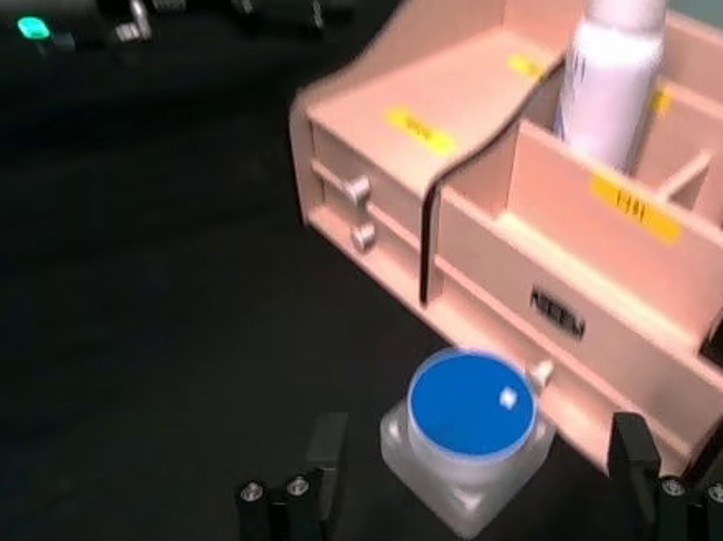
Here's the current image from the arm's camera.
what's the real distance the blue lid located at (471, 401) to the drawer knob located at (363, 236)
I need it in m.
About 0.144 m apart.
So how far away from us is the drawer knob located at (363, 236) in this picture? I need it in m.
0.384 m.
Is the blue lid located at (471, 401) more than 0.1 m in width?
no
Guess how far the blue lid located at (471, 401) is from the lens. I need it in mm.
I'd say 272 mm.
